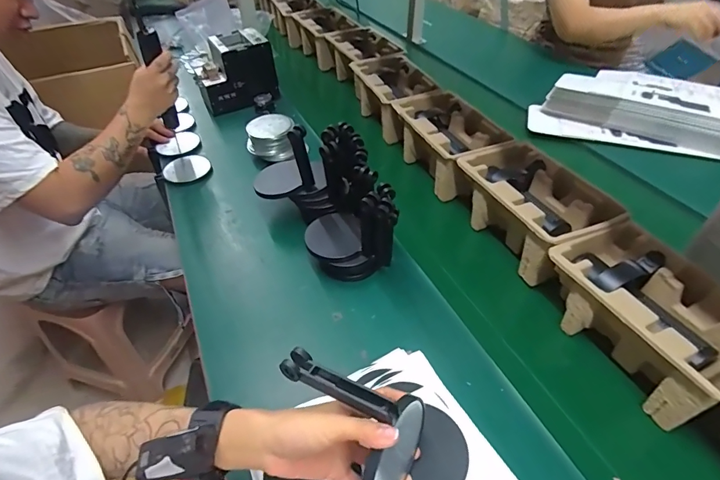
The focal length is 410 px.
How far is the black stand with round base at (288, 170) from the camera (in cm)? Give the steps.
Edge pixels: (294, 126), (294, 193)
Physical size ≈ 11.2 cm
Size in the image = 193 - 126 = 67 px
Depth = focal length · physical size / size in the image = 410 · 11.2 / 67 = 68.5 cm
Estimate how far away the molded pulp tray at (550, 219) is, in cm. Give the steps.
Edge pixels: (457, 161), (628, 216)
Physical size ≈ 28.9 cm
Size in the image = √((628 - 457)² + (216 - 161)²) = 180 px
Depth = focal length · physical size / size in the image = 410 · 28.9 / 180 = 65.8 cm
